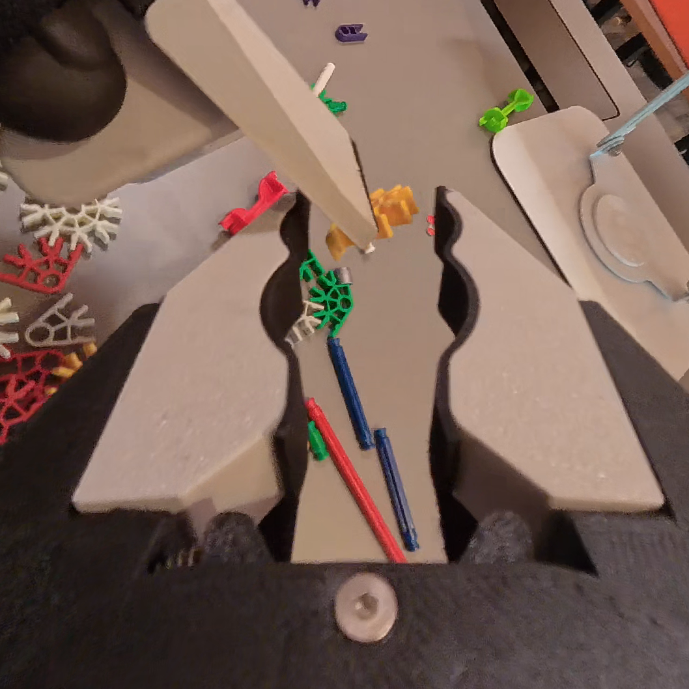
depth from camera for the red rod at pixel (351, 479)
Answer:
Measured from the camera, the red rod at pixel (351, 479) is 254 millimeters away.
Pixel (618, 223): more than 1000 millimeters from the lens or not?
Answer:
no
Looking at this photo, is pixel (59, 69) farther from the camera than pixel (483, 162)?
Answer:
no
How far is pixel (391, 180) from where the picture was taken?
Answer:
Along the camera's viewing axis, pixel (391, 180) is 316 millimeters out.
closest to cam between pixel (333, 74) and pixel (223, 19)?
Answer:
Between pixel (333, 74) and pixel (223, 19), the one more in the foreground is pixel (223, 19).
